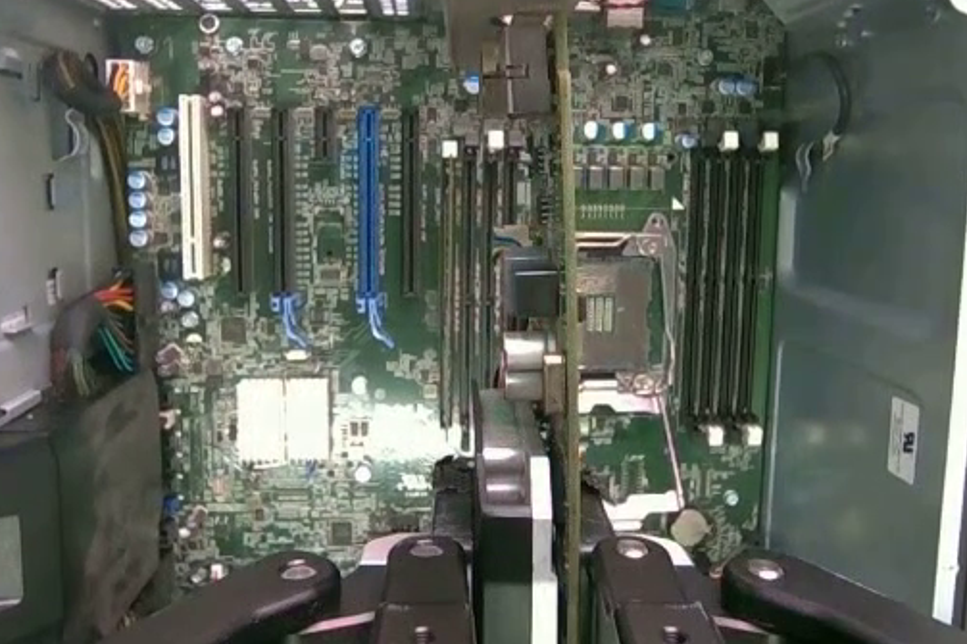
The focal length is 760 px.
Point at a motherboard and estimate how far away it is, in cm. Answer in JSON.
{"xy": [331, 204], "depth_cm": 36.8}
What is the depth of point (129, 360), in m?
0.346
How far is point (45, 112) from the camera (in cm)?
30.0
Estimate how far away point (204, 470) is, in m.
0.377
